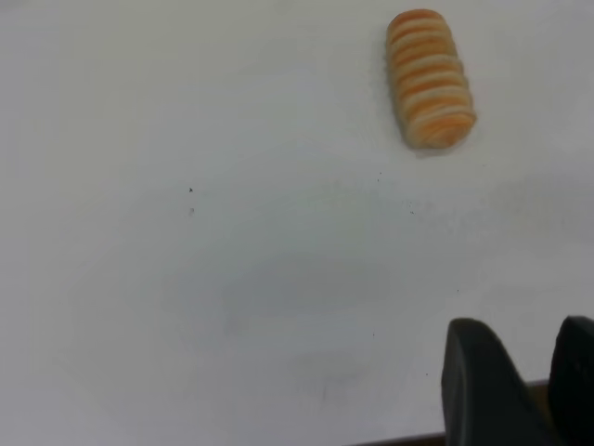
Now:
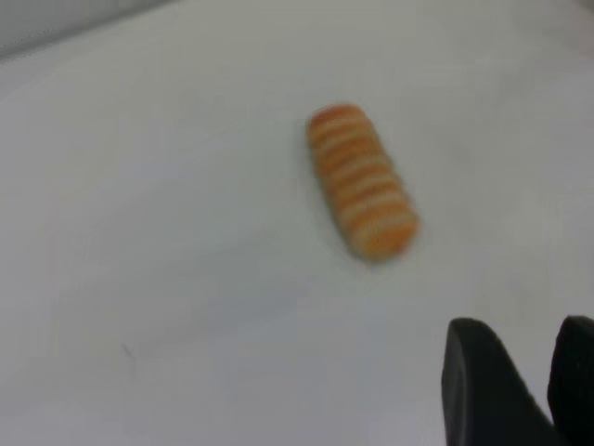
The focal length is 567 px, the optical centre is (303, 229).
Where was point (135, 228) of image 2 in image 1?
[213, 90]
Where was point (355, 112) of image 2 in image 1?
[435, 16]
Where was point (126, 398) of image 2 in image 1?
[180, 223]
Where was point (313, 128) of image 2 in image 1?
[394, 28]
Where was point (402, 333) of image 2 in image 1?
[436, 215]
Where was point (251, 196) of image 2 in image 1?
[322, 82]
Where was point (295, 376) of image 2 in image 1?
[331, 233]
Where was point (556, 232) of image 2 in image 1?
out of view
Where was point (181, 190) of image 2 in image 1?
[260, 67]
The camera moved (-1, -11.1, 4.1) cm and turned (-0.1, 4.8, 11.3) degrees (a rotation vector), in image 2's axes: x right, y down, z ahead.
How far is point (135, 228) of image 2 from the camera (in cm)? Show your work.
Match in image 1: (213, 90)
Lens distortion: small
Without the rotation = (213, 90) rotated by (0.1, -4.8, -11.3) degrees = (137, 112)
Disparity in y = 112 − 228 = -116 px
Pixels from centre = 112 − 229 = -117 px
Depth = (focal length × move down − pixels from centre × move ahead) ÷ disparity = (567 × (-11.1) − (-117) × 4.1) ÷ (-116) = (-6293.7 − (-479.7)) ÷ (-116) = -5814 ÷ (-116) = 50.1 cm
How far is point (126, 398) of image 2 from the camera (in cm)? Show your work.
Match in image 1: (180, 223)
Lens distortion: small
Without the rotation = (180, 223) rotated by (0.1, -4.8, -11.3) degrees = (131, 251)
Disparity in y = 251 − 398 = -147 px
Pixels from centre = 251 − 229 = 22 px
Depth = (focal length × move down − pixels from centre × move ahead) ÷ disparity = (567 × (-11.1) − 22 × 4.1) ÷ (-147) = (-6293.7 − 90.2) ÷ (-147) = -6383.9 ÷ (-147) = 43.4 cm
